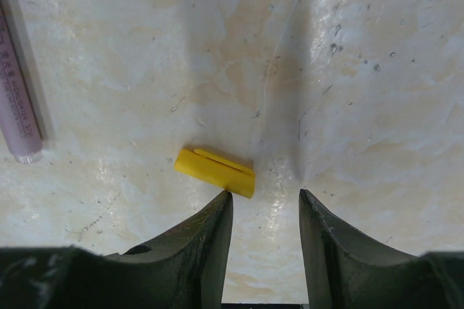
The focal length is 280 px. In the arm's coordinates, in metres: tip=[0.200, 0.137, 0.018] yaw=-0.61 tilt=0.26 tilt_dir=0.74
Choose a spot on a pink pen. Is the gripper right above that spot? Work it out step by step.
Pink pen: at (17, 121)
Spot straight below the gripper: (265, 186)
Error right in the image ≈ -0.100 m
Error up in the image ≈ 0.049 m
Image right, in the arm's axes = (cos(yaw), sin(yaw)) = (cos(-0.61), sin(-0.61)) = (0.820, -0.573)
Image up, in the arm's axes = (-sin(yaw), cos(yaw)) = (0.573, 0.820)
Move = error right × image right + error up × image up = -0.100 × (0.820, -0.573) + 0.049 × (0.573, 0.820) = (-0.054, 0.097) m
Goal = tip + move = (0.200, 0.137) + (-0.054, 0.097) = (0.146, 0.234) m
Length of the move = √((-0.054)² + 0.097²) = 0.111 m
Lined up (within 0.02 m)? 0.111 ≥ 0.02, so no
